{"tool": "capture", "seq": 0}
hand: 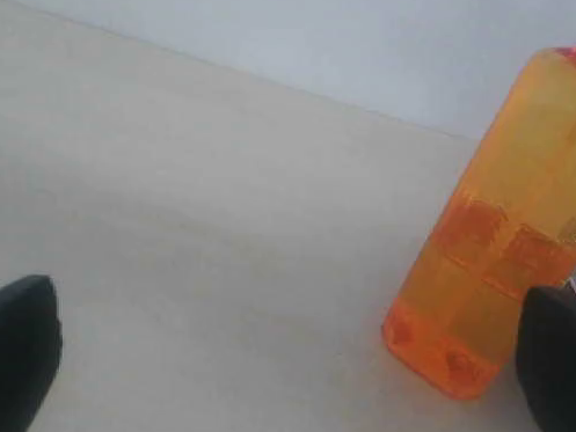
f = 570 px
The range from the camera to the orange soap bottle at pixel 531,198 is 27 cm.
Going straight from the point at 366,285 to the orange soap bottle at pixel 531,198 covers 15 cm.
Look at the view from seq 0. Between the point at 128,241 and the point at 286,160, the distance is 18 cm.
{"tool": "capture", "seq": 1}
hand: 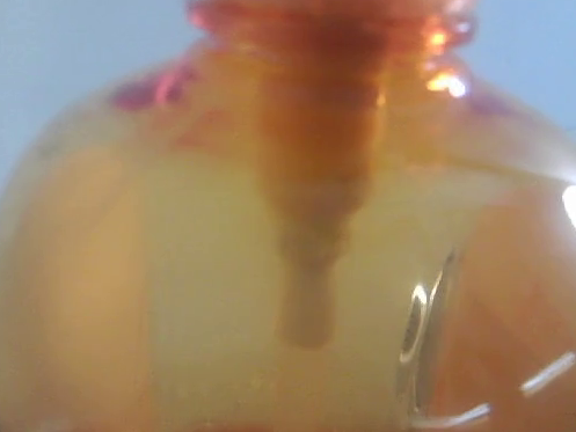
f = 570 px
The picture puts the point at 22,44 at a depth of 34 cm.
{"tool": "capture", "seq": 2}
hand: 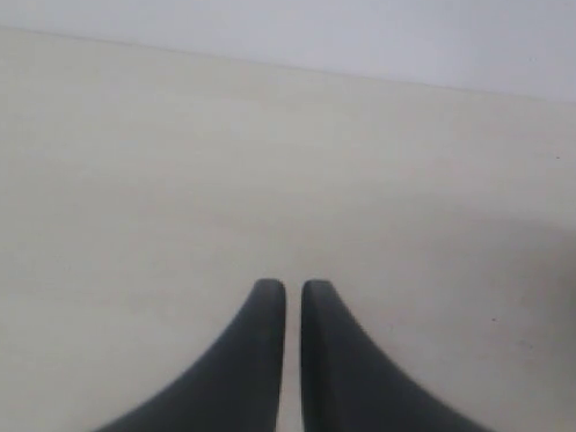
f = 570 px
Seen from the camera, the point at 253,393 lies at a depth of 7 cm.
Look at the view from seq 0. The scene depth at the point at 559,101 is 25 cm.
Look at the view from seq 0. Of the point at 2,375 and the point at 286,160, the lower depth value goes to the point at 2,375.
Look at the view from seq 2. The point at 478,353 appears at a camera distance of 33 cm.
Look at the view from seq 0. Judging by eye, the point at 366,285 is 39 cm from the camera.
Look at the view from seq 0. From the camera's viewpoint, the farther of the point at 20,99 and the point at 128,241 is the point at 20,99.
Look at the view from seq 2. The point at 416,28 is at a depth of 59 cm.
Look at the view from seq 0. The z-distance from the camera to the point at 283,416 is 30 cm.
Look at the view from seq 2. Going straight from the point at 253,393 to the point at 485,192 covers 42 cm.
